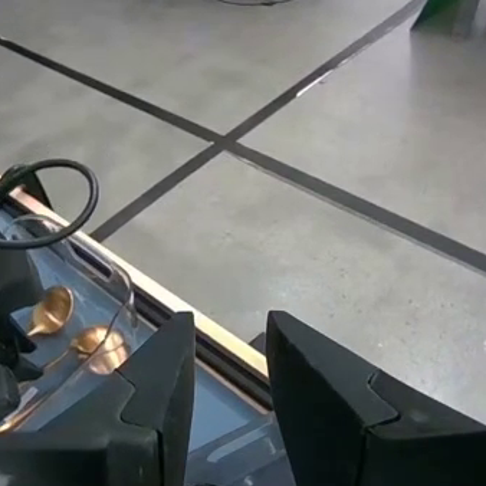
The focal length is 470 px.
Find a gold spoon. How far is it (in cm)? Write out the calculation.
Pixel: (52, 309)
Opposite edges: (41, 334), (64, 287)
Size in pixels = √((64 - 41)² + (334 - 287)²) = 52 px
True size ≈ 5.4 cm
Depth = focal length · true size / size in pixels = 470 · 5.4 / 52 = 48.8 cm
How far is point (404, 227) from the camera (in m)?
1.628
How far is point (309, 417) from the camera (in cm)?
8.0
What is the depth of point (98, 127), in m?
2.250
